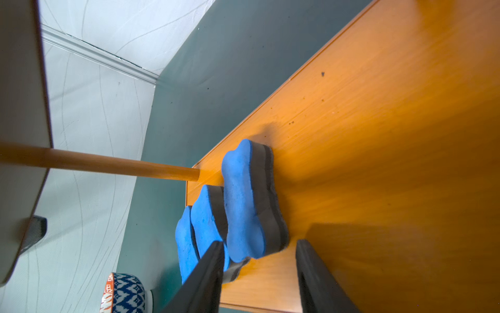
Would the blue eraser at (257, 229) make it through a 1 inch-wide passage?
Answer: No.
